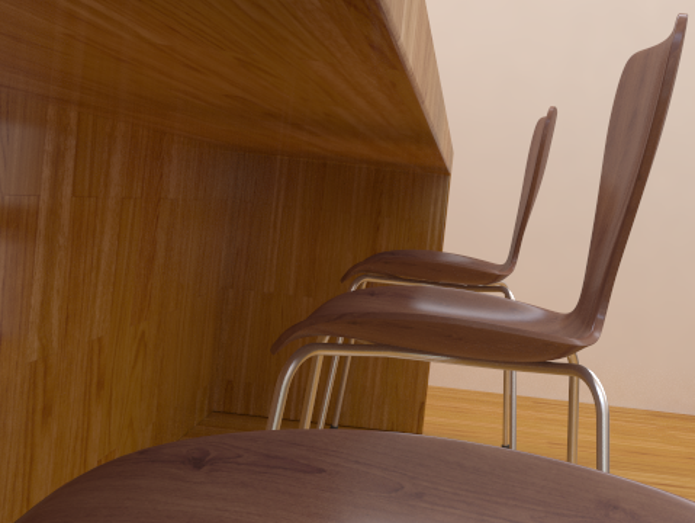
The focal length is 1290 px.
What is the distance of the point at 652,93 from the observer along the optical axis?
1.27m

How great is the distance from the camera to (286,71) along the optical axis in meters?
0.72

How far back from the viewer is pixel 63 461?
67.3 inches

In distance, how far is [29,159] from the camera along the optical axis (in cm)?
146

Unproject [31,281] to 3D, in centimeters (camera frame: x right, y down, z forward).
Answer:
(-36, 2, 151)

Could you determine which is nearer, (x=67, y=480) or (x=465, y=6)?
(x=67, y=480)

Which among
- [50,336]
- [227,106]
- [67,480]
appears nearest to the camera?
[227,106]

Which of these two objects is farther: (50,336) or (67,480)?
(67,480)

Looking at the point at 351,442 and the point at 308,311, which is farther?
the point at 308,311

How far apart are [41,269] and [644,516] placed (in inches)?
45.3

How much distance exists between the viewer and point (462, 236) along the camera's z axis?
137 inches

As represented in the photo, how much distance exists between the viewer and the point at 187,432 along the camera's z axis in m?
2.52

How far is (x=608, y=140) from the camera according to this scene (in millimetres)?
1451

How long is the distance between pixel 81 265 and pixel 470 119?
192 centimetres

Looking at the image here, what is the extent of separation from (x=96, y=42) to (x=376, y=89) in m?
0.17

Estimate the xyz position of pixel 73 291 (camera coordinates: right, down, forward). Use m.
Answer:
(-0.35, 0.04, 1.67)

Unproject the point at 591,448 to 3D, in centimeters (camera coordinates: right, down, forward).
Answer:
(53, 41, 278)

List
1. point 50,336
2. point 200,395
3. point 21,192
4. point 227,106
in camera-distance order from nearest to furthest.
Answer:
point 227,106
point 21,192
point 50,336
point 200,395

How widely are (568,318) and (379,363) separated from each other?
1.37 metres

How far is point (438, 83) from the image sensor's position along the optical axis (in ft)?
3.71

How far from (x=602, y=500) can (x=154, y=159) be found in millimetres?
1595

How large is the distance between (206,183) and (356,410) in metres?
0.62

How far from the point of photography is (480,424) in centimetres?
294
